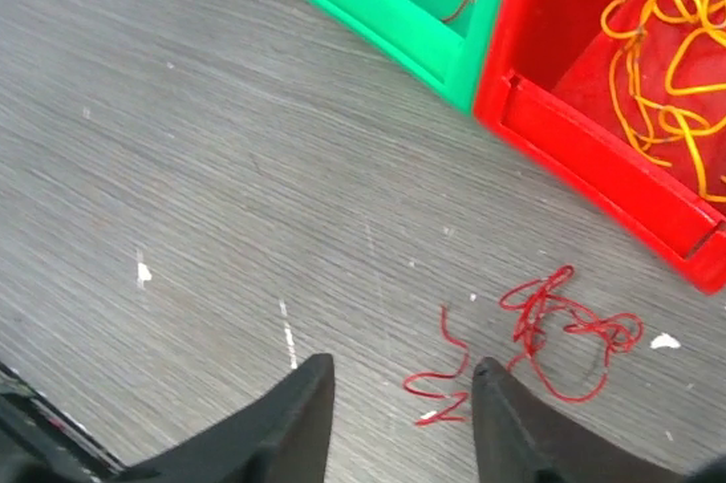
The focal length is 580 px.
Moving the green plastic bin @ (392,13) horizontally to reach the red plastic bin @ (544,105): right or left?
Answer: right
To reach the red plastic bin @ (544,105) in this image, which way should the green plastic bin @ (392,13) go vertically?
Answer: down
fingertips past the green plastic bin @ (392,13) after moving the gripper 40 cm forward? True or false?
Answer: true
